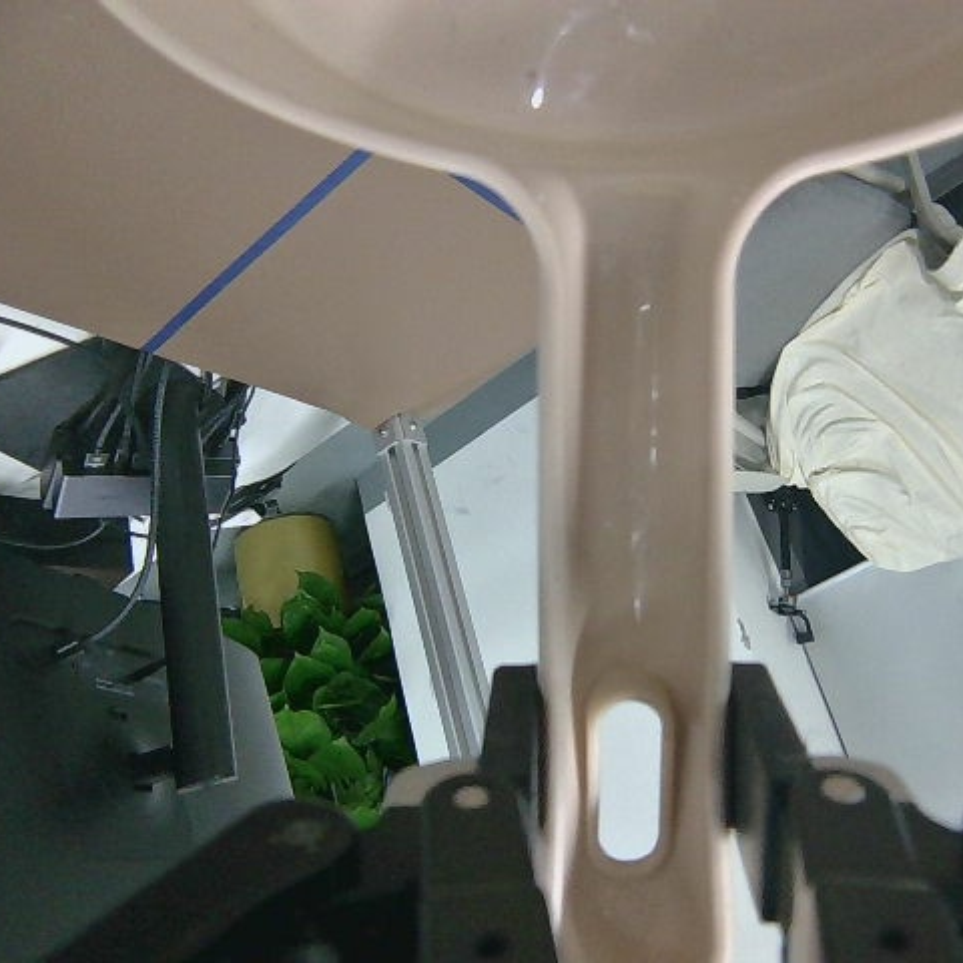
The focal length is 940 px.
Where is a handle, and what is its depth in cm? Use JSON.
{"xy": [638, 332], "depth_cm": 14.9}
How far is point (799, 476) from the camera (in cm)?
174.1
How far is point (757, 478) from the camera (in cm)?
178.3
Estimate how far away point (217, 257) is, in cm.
56.2
